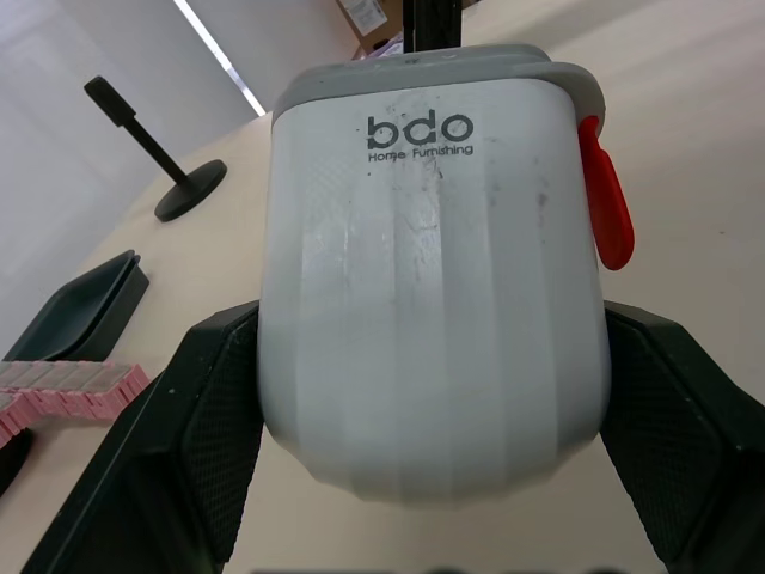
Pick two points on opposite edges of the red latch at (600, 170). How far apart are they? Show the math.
Actual span: about 3.2 cm
Opposite edges: (590, 116), (620, 267)
Apparent span = sqrt((620 - 590)^2 + (267 - 116)^2) = 154 px
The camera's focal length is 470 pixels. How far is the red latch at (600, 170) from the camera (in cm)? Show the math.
Depth = focal length * actual span / apparent span = 470 * 3.2 / 154 = 9.8 cm
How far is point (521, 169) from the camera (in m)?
0.080
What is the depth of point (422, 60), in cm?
9.2
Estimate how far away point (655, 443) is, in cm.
6.9
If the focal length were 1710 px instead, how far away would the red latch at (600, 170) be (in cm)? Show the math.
Depth = focal length * actual span / apparent span = 1710 * 3.2 / 154 = 35.5 cm
